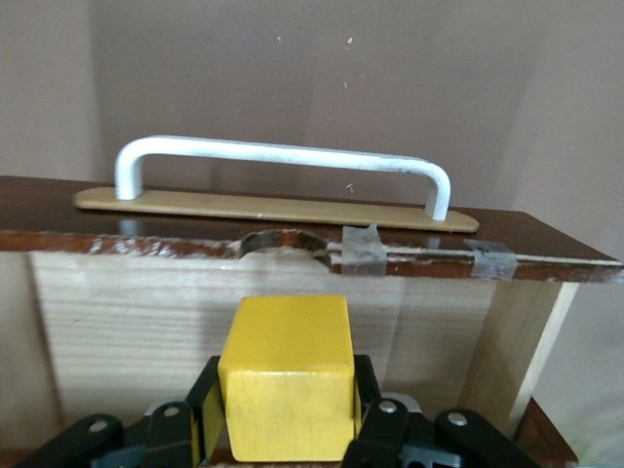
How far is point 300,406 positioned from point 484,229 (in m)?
0.14

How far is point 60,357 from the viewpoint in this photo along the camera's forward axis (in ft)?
0.82

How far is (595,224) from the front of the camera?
0.39m

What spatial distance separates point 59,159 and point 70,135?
0.02 m

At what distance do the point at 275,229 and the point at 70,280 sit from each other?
14.4 centimetres

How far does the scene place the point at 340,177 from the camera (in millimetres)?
343

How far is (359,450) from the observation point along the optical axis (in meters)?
0.09

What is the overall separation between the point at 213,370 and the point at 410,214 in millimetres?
127

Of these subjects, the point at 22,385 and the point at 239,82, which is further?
the point at 239,82

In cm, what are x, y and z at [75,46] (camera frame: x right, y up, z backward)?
(-17.8, 14.1, -27.9)

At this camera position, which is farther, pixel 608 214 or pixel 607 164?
pixel 608 214

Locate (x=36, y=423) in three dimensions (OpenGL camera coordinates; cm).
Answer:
(-18.0, -12.2, -24.2)

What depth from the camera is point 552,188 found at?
367 mm

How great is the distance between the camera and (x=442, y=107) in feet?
1.06

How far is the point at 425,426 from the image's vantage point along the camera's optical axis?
0.11 metres

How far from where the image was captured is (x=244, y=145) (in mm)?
176

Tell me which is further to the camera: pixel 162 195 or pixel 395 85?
pixel 395 85

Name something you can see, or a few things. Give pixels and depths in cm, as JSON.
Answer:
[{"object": "handle", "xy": [284, 161], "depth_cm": 18.0}, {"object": "yellow block", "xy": [288, 391], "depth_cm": 13.2}, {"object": "pale wood tray", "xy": [137, 312], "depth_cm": 24.0}]
